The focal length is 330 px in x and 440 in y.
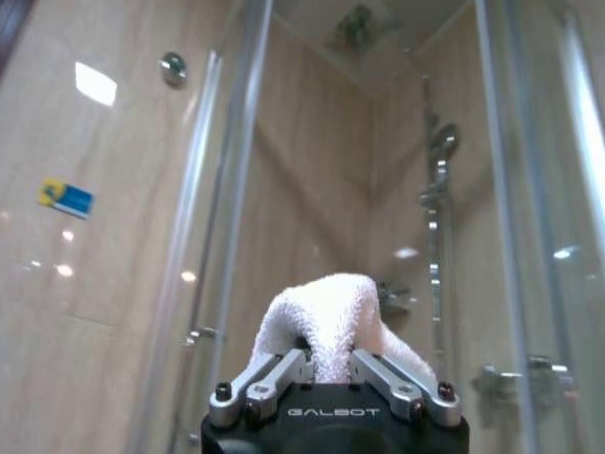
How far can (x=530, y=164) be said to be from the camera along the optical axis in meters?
0.631

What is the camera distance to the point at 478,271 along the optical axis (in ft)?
3.643

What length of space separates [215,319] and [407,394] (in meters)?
0.569

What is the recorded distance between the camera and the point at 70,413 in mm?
850

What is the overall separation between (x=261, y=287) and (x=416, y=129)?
88.6cm

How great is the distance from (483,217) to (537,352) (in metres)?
0.674

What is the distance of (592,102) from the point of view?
91.1 cm

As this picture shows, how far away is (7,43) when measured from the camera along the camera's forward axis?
1.002m

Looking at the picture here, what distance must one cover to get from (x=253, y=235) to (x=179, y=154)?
13.41 inches

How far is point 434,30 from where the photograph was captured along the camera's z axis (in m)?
1.526

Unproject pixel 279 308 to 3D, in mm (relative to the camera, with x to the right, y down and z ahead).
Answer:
(-15, 40, 217)

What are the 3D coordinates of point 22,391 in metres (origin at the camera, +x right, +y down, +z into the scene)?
(-0.691, 0.306, 0.819)

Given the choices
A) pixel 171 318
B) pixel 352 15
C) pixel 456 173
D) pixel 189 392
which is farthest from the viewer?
pixel 352 15

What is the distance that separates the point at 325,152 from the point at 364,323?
1.421 meters

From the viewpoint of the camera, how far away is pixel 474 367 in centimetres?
103.7

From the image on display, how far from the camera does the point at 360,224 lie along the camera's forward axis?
1592 millimetres

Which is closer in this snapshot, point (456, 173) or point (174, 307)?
point (174, 307)

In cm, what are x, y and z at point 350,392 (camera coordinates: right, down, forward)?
(2.2, 5.6, 14.8)

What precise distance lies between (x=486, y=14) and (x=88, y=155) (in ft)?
3.749

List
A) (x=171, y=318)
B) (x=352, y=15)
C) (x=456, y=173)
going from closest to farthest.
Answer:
(x=171, y=318) → (x=456, y=173) → (x=352, y=15)

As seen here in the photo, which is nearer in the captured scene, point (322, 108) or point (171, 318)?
point (171, 318)

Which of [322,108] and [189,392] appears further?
[322,108]

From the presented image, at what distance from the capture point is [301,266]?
1356 millimetres
